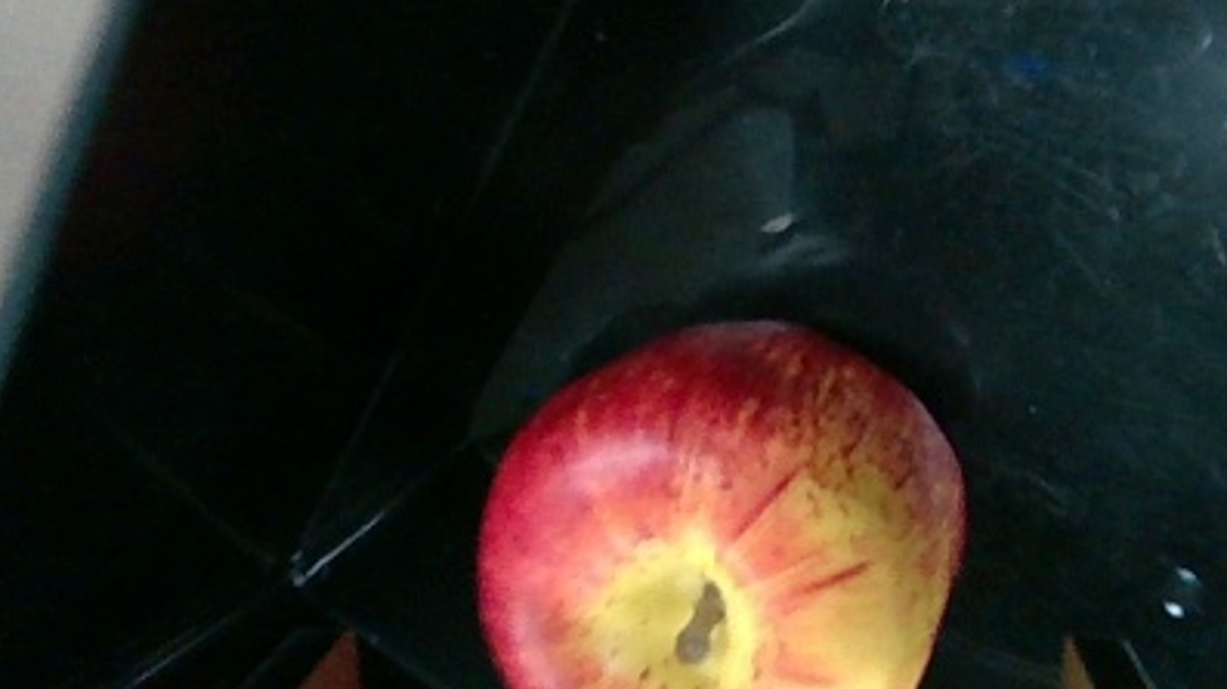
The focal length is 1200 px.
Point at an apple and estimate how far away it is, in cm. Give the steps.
Pixel: (721, 563)
Edges: (492, 480), (935, 638)
Apparent size = √((935 − 492)² + (638 − 480)²) = 470 px
Actual size ≈ 6.6 cm
Depth = focal length × actual size ÷ apparent size = 1200 × 6.6 ÷ 470 = 16.9 cm
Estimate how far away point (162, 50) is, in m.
0.132
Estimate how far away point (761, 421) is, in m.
0.163
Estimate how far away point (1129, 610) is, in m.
0.217
